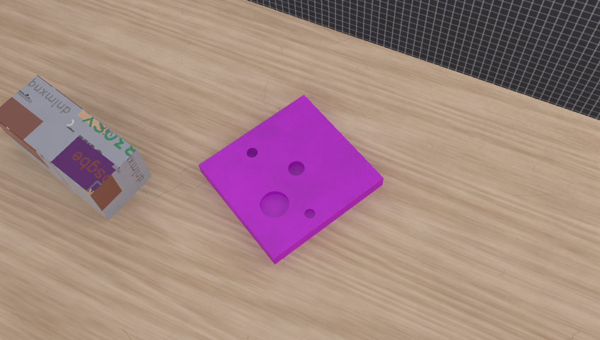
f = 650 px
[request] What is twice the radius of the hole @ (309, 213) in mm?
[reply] 8 millimetres.
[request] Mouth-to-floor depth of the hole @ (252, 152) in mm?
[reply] 7 millimetres.
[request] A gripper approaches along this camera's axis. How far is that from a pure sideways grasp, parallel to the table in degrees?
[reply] 62°.
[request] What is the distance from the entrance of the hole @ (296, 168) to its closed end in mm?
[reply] 7 millimetres.
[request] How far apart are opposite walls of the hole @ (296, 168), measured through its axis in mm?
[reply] 13 millimetres.
